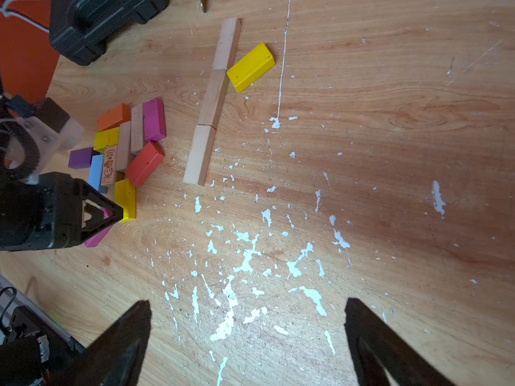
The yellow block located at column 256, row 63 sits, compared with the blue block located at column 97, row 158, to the right in the photo.
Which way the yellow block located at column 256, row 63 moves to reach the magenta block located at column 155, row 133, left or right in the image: left.
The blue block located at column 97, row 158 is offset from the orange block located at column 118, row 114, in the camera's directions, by 3.7 cm to the left, 6.9 cm down and 0.1 cm forward.
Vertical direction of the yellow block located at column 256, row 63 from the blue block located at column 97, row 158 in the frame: up
